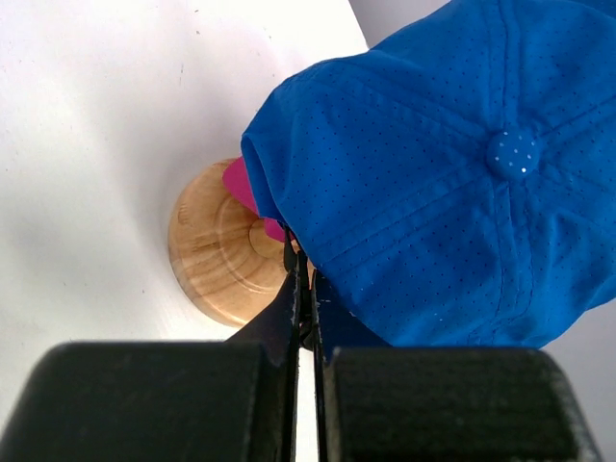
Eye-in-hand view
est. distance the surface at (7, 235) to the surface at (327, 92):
22.3 cm.
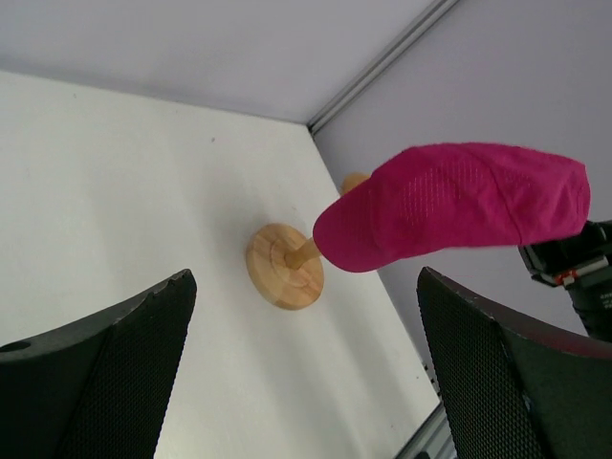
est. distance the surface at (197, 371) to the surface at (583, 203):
44.8 cm.
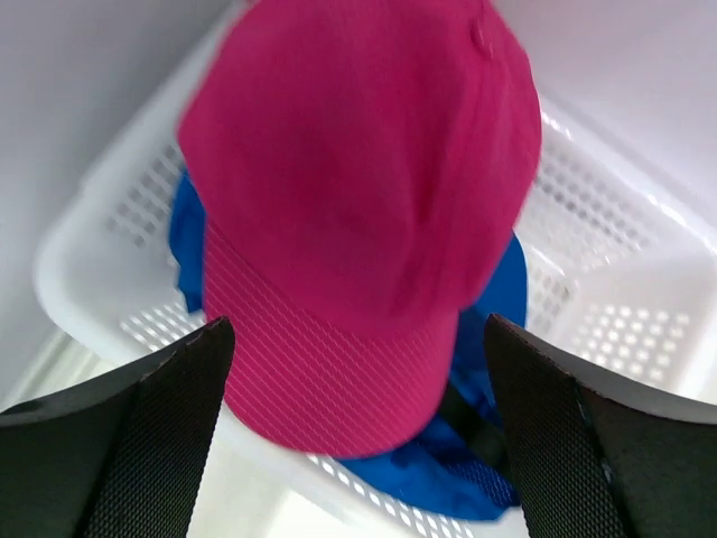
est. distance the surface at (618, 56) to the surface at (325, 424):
24.9 cm.
